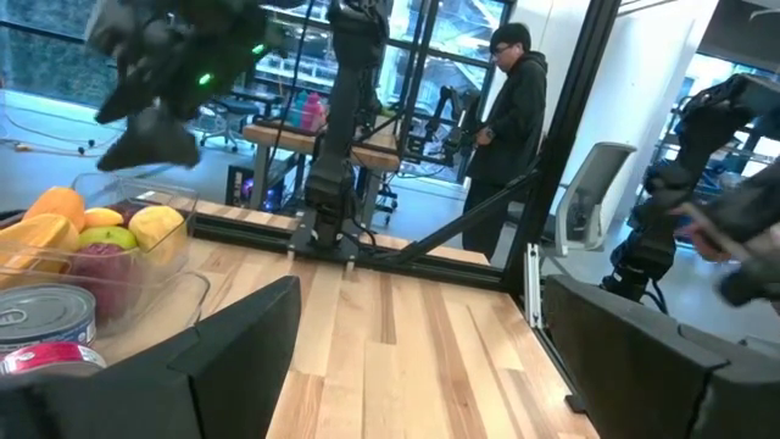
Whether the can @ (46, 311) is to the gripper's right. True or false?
false
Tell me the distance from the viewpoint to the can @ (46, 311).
Roughly 33.8 cm from the viewpoint.
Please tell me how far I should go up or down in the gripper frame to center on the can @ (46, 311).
Around 13.2 cm down, I think.
